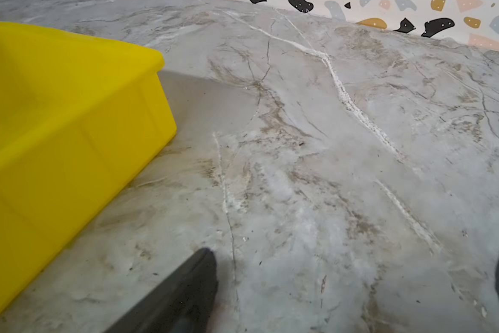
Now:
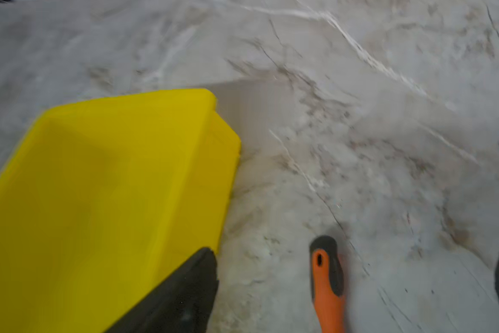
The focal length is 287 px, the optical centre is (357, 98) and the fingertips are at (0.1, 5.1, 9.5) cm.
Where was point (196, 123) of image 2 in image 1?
[126, 76]
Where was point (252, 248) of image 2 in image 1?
[113, 253]
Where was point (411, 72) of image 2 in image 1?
[386, 127]
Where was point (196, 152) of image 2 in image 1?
[108, 98]
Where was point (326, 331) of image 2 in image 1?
out of view
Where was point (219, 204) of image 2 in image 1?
[108, 188]
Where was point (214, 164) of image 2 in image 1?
[126, 130]
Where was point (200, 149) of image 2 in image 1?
[115, 99]
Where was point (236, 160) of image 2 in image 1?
[159, 148]
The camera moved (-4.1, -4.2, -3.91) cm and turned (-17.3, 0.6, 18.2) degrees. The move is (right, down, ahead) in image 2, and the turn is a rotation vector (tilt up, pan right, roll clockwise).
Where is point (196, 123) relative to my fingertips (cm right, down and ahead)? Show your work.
Same point in image 1: (126, 76)
Lens distortion: small
With the camera's turn undone = (126, 76) rotated by (17.3, -0.6, -18.2) degrees = (105, 65)
Parallax in x = 105 - 196 = -91 px
Pixels from centre = 105 - 357 = -252 px
Depth = (focal length · move right - pixels from centre · move ahead) / parallax = (287 · (-4.1) - (-252) · (-3.91)) / (-91) = (-1176.7 - 985.32) / (-91) = -2162.02 / (-91) = 23.8 cm
Right of the camera ≈ -13.4 cm
Down from the camera ≈ 1.9 cm
Offset = (right, down, depth) - fingertips = (-13.4, 1.9, 23.8) - (0.1, 5.1, 9.5) = (-13.5, -3.2, 14.3) cm
Would the fingertips close on that exact spot? no
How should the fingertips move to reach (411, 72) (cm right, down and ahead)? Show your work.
Same point in image 1: (386, 127)
Lens distortion: small, but non-square pixels can throw off triangulation
Depth ≈ 32.5 cm
Right of the camera ≈ 6.1 cm
Down from the camera ≈ -2.7 cm
Offset = (right, down, depth) - fingertips = (6.1, -2.7, 32.5) - (0.1, 5.1, 9.5) = (6.0, -7.8, 23.0) cm
Would the fingertips close on that exact spot? no
